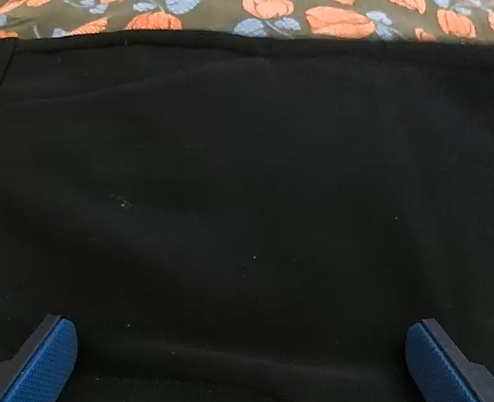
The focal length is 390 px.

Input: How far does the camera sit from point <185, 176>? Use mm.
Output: The z-distance from the camera to point <185, 176> is 126 mm.
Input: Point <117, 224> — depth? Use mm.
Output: From the viewpoint of this photo, point <117, 224> is 114 mm away.
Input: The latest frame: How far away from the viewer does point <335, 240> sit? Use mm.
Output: The distance from the camera to point <335, 240> is 117 mm.
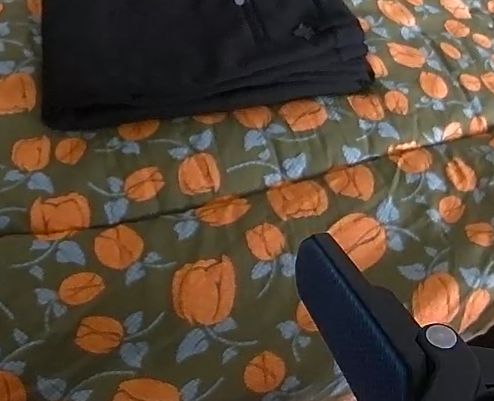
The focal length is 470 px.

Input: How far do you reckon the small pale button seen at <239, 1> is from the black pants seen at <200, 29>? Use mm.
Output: The distance separating the small pale button seen at <239, 1> and the black pants seen at <200, 29> is roughly 60 mm.
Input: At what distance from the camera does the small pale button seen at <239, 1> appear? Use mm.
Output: The camera is separated from the small pale button seen at <239, 1> by 449 mm.
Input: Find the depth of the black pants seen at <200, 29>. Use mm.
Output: As far as I can tell, the black pants seen at <200, 29> are 426 mm from the camera.
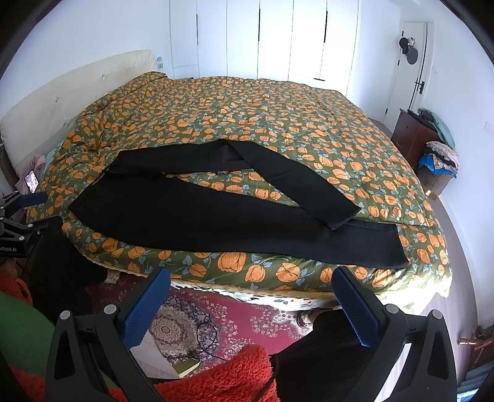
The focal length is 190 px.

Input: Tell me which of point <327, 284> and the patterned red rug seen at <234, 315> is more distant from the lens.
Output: Depth comparison of point <327, 284> and the patterned red rug seen at <234, 315>: the farther is the patterned red rug seen at <234, 315>.
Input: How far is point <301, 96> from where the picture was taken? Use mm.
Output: From where the picture was taken, point <301, 96> is about 1110 mm away.
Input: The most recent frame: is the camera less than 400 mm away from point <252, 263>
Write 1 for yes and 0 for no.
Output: 1
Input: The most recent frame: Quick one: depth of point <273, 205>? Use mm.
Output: From where the picture was taken, point <273, 205> is about 436 mm away.
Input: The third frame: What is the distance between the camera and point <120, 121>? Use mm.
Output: Looking through the camera, point <120, 121> is about 817 mm away.
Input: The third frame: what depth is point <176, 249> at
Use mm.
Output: The z-distance from the camera to point <176, 249> is 343 mm.
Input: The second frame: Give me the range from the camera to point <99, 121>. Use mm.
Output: Point <99, 121> has a depth from the camera of 363 mm.
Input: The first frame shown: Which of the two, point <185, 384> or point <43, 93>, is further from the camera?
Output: Between point <43, 93> and point <185, 384>, the one that lies farther from the camera is point <43, 93>.
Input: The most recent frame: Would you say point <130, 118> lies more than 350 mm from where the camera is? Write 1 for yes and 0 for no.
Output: 1
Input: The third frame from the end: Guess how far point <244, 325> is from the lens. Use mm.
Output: Point <244, 325> lies at roughly 102 mm from the camera.
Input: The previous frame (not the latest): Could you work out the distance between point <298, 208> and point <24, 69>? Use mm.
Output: Going straight from point <298, 208> to point <24, 69> covers 278 mm.
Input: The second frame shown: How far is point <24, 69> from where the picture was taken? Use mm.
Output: From the lens, point <24, 69> is about 387 mm away.
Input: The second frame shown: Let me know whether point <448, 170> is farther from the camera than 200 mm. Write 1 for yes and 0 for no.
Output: 1
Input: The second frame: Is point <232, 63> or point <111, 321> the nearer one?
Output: Between point <111, 321> and point <232, 63>, the nearer to the camera turns out to be point <111, 321>.
